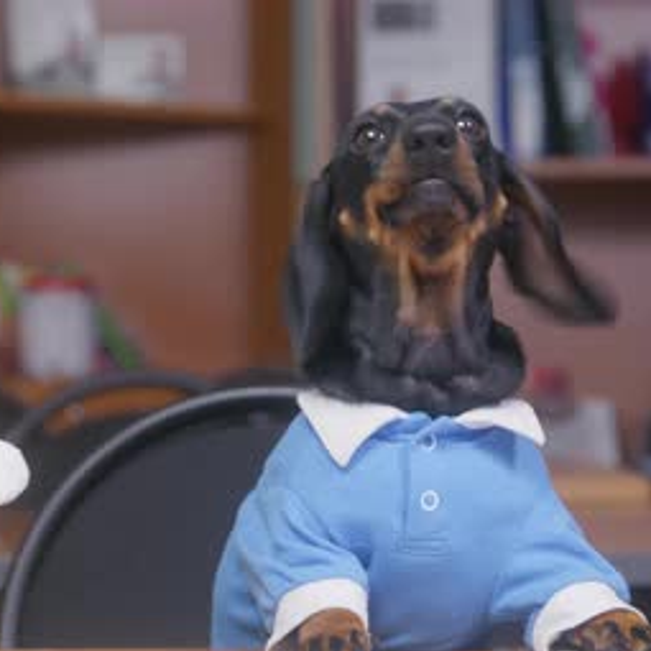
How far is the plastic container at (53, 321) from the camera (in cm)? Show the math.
Opposite edges: (55, 274), (55, 382)
Actual size ≈ 19.7 cm
Apparent size = 382 - 274 = 108 px
Focal length ≈ 2120 px
Depth = focal length * actual size / apparent size = 2120 * 19.7 / 108 = 386.7 cm
